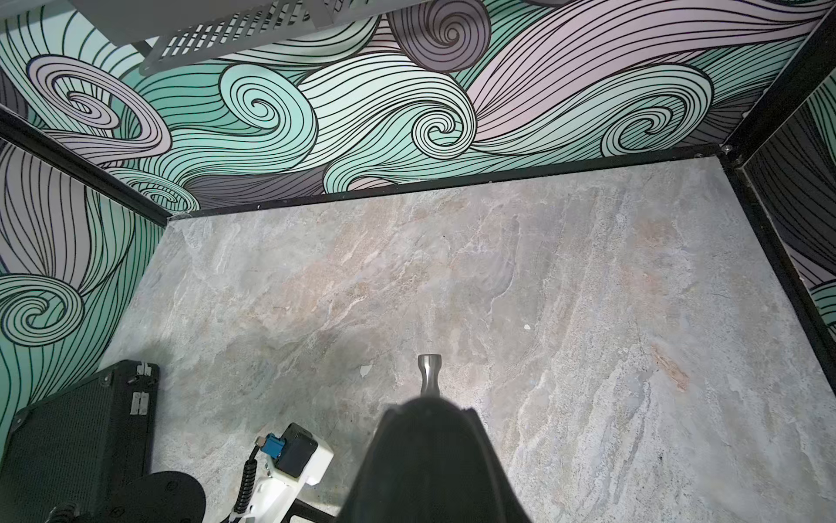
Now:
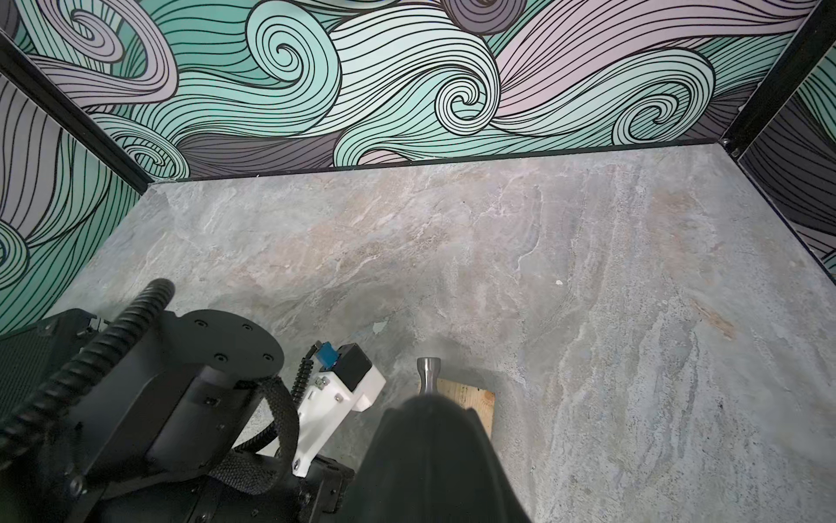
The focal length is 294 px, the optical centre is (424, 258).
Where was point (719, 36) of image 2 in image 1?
[715, 48]
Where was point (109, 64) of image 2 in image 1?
[109, 130]
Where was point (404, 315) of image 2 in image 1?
[386, 359]
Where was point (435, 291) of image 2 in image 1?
[413, 335]
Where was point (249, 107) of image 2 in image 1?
[238, 152]
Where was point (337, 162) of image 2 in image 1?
[328, 190]
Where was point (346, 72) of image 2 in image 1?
[321, 116]
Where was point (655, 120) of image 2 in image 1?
[647, 131]
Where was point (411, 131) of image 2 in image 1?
[393, 159]
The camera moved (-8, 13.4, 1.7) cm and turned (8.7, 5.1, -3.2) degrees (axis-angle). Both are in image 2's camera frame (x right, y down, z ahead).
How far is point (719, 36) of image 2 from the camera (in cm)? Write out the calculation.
Same point in image 1: (715, 48)
Lens distortion: small, but non-square pixels can throw off triangulation
Depth by eye: about 43.3 cm
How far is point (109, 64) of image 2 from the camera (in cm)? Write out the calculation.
Same point in image 1: (109, 130)
Lens distortion: small, but non-square pixels can throw off triangulation
Depth by eye: about 49.6 cm
